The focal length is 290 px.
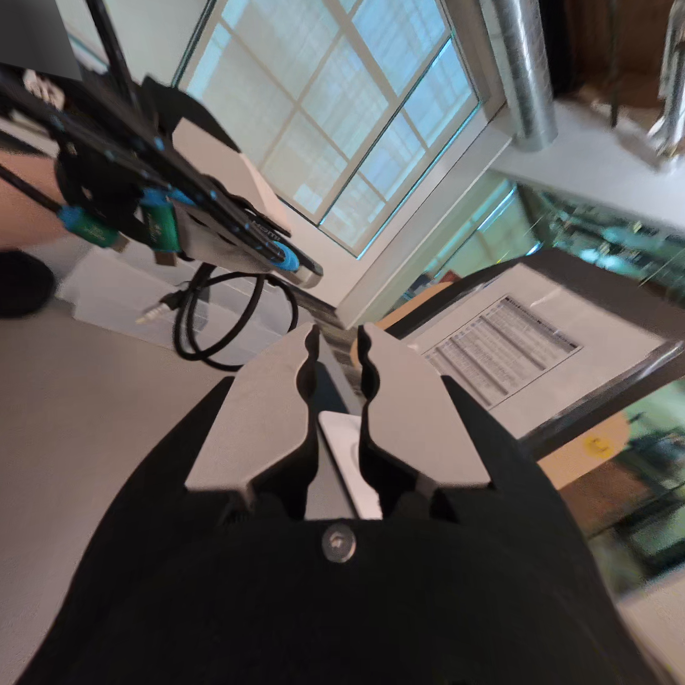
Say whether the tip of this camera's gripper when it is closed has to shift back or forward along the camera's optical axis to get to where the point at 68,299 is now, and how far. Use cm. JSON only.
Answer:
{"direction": "forward", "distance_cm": 19.4}

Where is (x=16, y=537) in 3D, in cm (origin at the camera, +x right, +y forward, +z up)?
(-22.8, 20.1, -13.6)

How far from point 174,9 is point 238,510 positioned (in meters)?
3.009

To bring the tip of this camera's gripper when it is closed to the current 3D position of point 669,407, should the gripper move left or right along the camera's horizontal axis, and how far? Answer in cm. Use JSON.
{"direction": "right", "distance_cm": 517.1}

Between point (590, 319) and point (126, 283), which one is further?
point (590, 319)

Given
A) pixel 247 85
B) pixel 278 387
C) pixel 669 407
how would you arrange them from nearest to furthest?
pixel 278 387 < pixel 247 85 < pixel 669 407

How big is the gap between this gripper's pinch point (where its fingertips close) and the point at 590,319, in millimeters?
399

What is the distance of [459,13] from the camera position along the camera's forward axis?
94.78 inches

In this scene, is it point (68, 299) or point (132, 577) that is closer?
point (132, 577)

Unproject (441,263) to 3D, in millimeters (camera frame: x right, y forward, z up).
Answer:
(1503, 4362, 1205)

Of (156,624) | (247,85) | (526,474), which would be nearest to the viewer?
(156,624)

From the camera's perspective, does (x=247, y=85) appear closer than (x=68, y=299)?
No

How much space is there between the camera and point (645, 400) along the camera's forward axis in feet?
15.979

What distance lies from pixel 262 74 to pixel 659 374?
9.834ft

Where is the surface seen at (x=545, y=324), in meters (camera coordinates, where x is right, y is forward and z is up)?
(0.281, 0.398, 0.024)

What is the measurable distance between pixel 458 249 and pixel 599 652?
484.4 centimetres

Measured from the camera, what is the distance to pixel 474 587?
0.147ft

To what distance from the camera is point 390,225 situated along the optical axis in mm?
3504

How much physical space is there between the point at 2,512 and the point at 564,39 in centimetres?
432.3

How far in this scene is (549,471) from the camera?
322 mm

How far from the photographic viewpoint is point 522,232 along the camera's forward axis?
15.336ft

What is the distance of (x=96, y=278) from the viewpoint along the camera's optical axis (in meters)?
0.326

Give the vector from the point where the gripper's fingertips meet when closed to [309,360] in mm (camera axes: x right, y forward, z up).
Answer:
(-11, -40, -14)

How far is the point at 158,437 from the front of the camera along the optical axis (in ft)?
1.039

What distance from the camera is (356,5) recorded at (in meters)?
2.191

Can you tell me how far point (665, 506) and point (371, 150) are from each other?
647.5 centimetres

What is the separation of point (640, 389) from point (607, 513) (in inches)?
97.98
